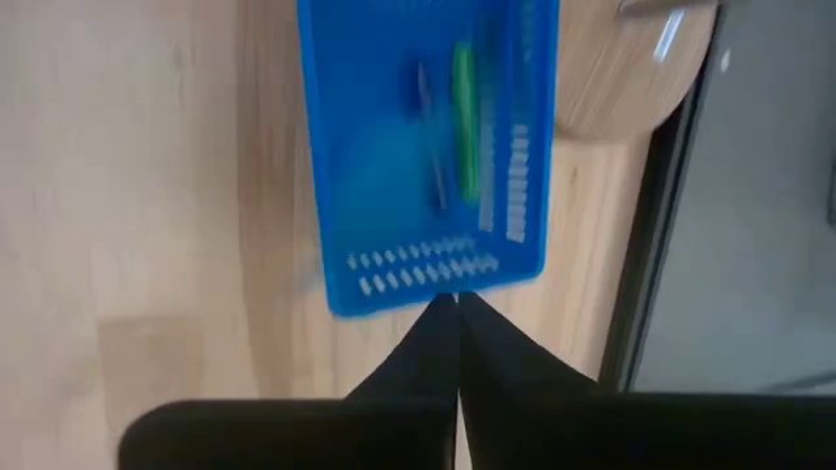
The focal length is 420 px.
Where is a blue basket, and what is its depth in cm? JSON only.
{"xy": [408, 250], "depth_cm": 24.2}
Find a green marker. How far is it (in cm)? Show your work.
Location: (463, 54)
Endpoints: (462, 42), (469, 201)
Size in the image = √((469 - 462)² + (201 - 42)²) = 159 px
Actual size ≈ 8.7 cm
Depth = focal length · actual size / size in the image = 420 · 8.7 / 159 = 23.0 cm
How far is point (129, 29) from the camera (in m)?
0.177
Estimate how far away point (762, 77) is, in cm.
31.2
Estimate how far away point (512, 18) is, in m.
0.206
